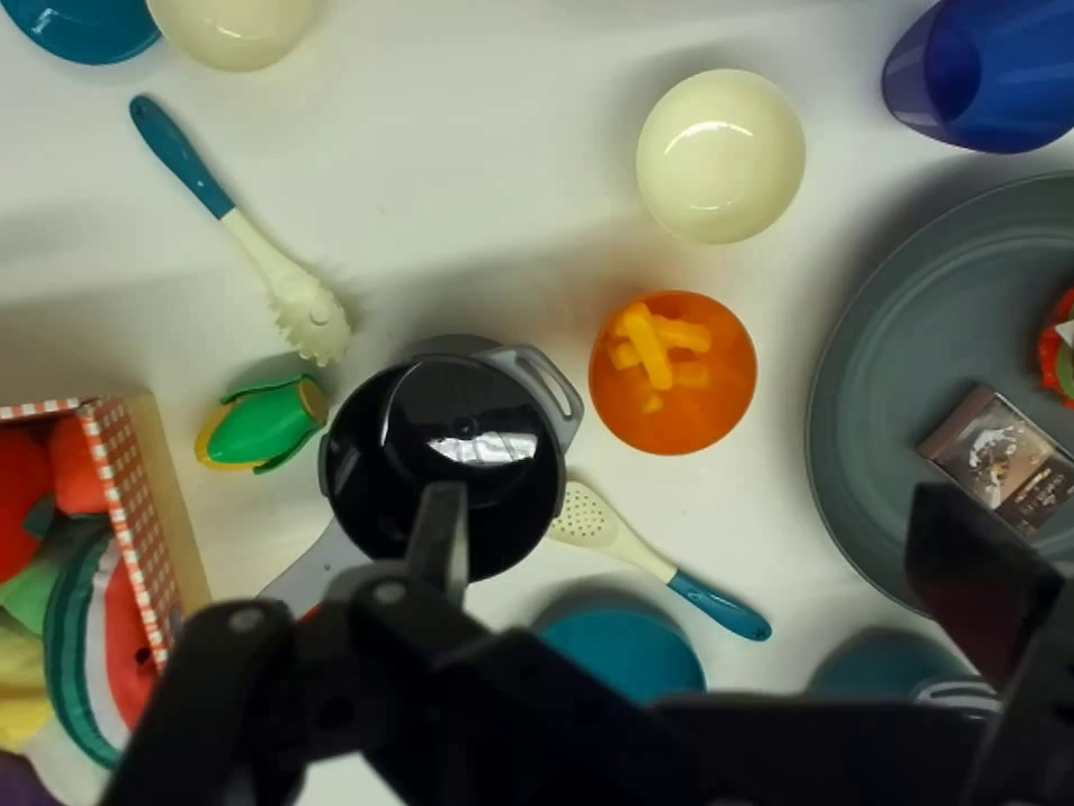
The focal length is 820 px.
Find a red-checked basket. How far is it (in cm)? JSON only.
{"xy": [128, 505], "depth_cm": 39.2}
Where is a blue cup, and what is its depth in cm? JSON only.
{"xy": [1024, 80], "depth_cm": 35.2}
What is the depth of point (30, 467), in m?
0.401
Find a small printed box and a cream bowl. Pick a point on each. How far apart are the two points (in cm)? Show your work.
Small printed box: at (1008, 460), depth ≈ 44.5 cm
Cream bowl: at (722, 161), depth ≈ 41.3 cm
Difference across the image ≈ 22.3 cm
Depth difference = 44.5 - 41.3 = 3.2 cm
Distance = sqrt(difference across the image^2 + depth difference^2) = sqrt(22.3^2 + 3.2^2) = 22.5 cm
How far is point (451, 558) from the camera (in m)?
0.131
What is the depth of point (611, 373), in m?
0.390
